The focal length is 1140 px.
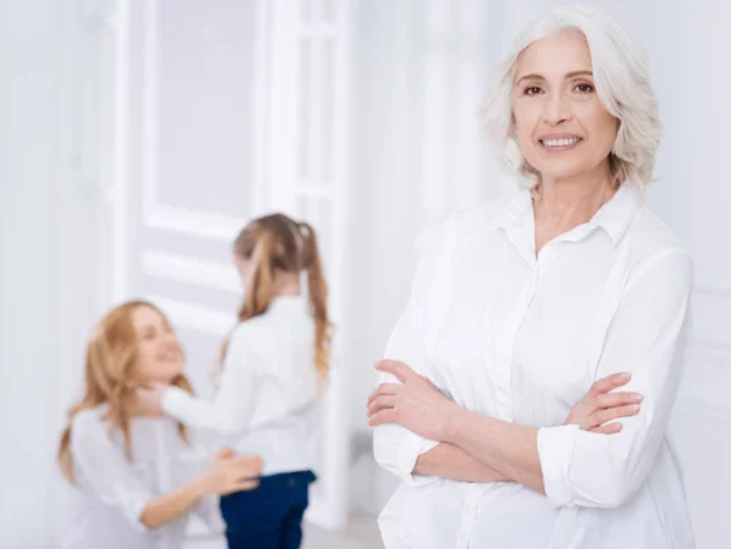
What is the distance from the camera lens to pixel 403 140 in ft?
13.7

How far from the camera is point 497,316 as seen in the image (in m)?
1.80

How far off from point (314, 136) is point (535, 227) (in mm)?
2310

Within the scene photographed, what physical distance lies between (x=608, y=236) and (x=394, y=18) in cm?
262

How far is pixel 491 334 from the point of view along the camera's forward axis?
1.79 meters

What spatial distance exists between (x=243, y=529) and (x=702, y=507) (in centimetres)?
124

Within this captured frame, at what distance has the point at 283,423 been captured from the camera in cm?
329

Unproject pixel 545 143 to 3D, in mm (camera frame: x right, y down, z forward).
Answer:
(283, -206, 1801)

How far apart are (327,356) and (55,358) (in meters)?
1.06

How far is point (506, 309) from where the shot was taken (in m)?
1.80

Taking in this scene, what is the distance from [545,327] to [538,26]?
468 mm

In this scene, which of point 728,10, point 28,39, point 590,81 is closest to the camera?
point 590,81

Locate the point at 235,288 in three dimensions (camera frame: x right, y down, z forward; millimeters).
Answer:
(-482, 53, 4223)

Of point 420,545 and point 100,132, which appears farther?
point 100,132

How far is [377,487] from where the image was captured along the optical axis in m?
4.44

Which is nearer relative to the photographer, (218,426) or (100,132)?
(218,426)

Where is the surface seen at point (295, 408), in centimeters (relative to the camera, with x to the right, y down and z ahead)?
(-20, 39, 334)

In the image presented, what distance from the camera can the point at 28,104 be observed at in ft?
12.6

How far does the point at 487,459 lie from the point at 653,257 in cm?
40

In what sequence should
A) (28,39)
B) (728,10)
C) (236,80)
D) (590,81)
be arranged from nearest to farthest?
(590,81)
(728,10)
(28,39)
(236,80)

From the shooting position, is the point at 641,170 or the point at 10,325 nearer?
the point at 641,170

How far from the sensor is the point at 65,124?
3.93m

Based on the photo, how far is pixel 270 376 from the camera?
10.8ft
